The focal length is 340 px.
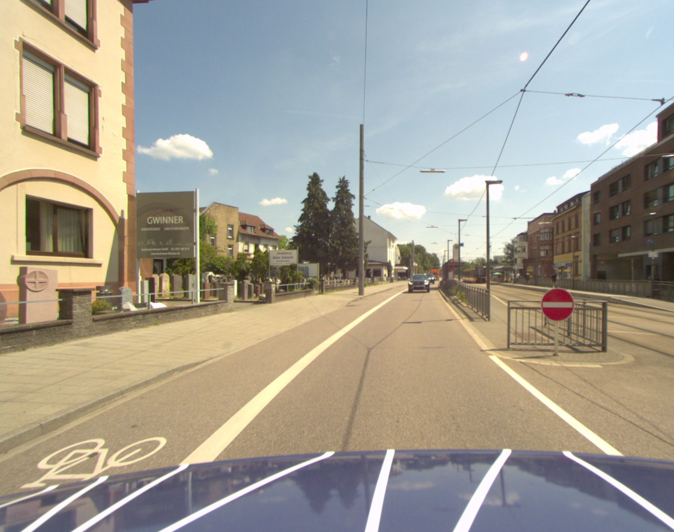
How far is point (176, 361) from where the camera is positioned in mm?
7089

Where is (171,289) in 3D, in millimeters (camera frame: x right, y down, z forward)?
(-8624, 1318, 20214)

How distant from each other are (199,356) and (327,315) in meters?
7.05

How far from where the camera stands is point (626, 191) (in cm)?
3495

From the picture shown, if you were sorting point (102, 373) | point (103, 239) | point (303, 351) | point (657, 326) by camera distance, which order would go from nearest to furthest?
point (102, 373)
point (303, 351)
point (657, 326)
point (103, 239)

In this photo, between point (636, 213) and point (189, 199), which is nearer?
point (189, 199)

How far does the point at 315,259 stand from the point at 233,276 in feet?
83.0

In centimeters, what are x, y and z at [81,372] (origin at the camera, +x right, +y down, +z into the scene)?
(-404, 174, 627)

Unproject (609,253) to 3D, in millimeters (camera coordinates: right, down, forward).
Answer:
(36153, -1788, 40322)

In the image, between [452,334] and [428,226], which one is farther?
[428,226]

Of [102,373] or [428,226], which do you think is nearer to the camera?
[102,373]

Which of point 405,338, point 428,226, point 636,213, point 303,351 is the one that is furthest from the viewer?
point 428,226

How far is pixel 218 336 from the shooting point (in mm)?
9639

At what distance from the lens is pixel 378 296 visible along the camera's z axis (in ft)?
84.3

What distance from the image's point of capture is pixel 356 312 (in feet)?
48.9

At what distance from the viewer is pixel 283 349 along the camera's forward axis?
8080mm

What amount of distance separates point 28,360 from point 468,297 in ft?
44.5

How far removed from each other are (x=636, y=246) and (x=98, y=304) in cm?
4504

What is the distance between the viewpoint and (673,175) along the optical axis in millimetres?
27271

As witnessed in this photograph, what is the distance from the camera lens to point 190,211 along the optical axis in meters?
12.3

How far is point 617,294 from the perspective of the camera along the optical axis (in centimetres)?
1997

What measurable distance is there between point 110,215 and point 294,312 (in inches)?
271

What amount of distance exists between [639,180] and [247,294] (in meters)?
41.1
